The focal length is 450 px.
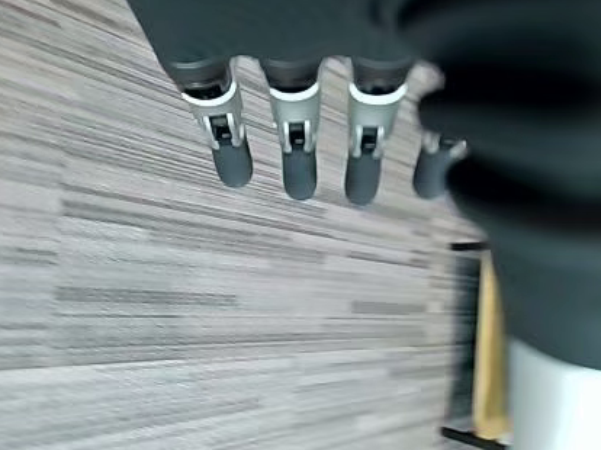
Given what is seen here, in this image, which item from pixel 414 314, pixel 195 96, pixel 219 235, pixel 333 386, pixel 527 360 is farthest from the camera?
pixel 414 314

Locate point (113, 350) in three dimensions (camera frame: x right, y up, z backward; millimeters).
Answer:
(-276, -190, -697)

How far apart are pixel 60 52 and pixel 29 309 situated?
344mm

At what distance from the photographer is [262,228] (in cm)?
88.8

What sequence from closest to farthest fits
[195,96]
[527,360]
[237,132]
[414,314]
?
[527,360]
[195,96]
[237,132]
[414,314]

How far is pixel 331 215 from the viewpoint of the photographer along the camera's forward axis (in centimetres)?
101.9

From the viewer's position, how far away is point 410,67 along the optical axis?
0.12 meters

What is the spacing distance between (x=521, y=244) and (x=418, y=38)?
0.118 feet

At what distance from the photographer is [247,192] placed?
86.9cm

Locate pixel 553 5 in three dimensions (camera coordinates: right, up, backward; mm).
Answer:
(28, 24, -49)

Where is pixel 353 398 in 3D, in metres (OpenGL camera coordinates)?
(0.125, -0.422, -1.049)

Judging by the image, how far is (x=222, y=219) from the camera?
0.83 meters

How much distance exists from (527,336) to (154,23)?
9.2 centimetres

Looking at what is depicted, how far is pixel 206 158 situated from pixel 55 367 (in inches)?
15.38

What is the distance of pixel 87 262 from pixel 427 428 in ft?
3.48

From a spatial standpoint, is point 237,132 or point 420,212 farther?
point 420,212

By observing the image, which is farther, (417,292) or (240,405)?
(417,292)

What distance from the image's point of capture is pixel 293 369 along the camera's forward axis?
0.93 meters

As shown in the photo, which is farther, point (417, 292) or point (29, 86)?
point (417, 292)

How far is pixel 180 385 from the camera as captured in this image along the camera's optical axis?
0.76 m

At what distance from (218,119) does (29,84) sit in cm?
61.2

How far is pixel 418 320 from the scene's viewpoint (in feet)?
4.11

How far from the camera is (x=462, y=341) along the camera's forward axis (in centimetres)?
142.5
